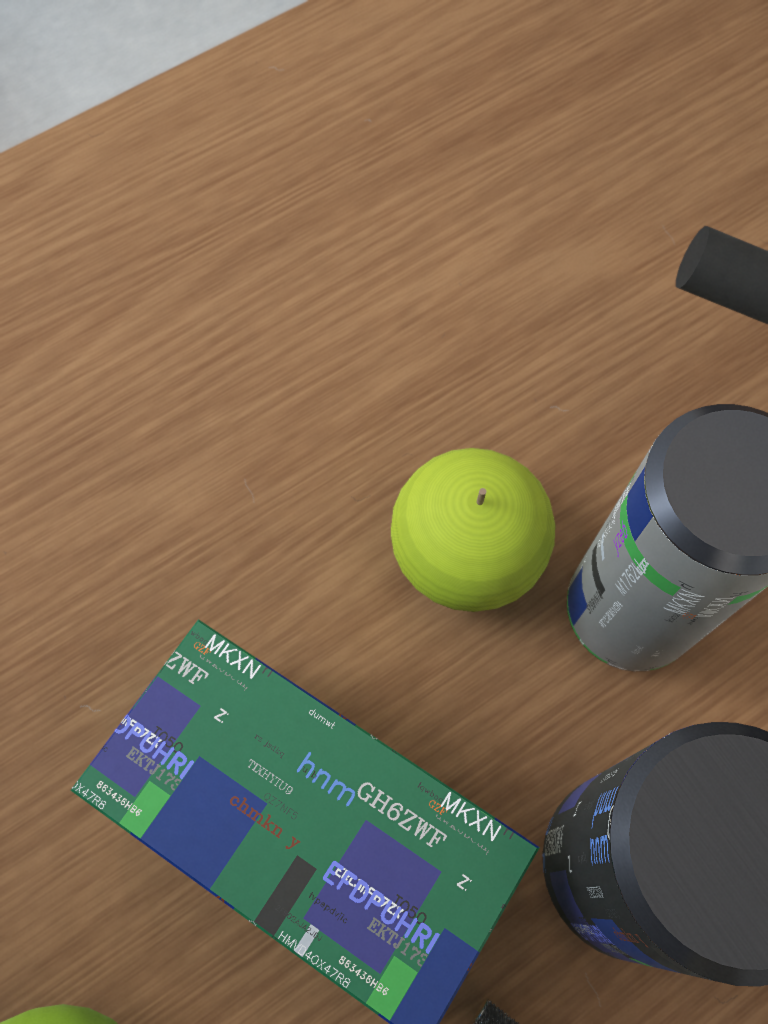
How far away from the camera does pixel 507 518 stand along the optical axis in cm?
36.4

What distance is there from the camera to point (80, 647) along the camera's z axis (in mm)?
403

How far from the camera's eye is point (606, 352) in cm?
45.4

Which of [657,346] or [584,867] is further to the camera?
[657,346]

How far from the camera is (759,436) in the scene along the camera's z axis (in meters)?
0.291

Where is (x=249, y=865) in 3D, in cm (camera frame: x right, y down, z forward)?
(-4.1, 10.7, 30.6)

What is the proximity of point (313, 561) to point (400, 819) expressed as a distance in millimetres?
133

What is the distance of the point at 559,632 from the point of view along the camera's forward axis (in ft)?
1.335

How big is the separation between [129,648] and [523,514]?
0.542ft

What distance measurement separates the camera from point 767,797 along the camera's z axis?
266 mm

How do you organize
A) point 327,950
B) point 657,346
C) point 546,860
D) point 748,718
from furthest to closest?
1. point 657,346
2. point 748,718
3. point 546,860
4. point 327,950

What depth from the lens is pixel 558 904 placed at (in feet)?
1.166

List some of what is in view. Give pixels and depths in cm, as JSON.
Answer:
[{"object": "can", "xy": [678, 542], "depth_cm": 28.2}]

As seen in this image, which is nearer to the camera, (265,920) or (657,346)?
(265,920)

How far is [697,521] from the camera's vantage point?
0.922 ft

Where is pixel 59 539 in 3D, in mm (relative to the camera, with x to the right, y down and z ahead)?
(-135, 11, 419)

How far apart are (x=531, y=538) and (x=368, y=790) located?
110 mm

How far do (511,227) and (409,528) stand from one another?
0.601ft
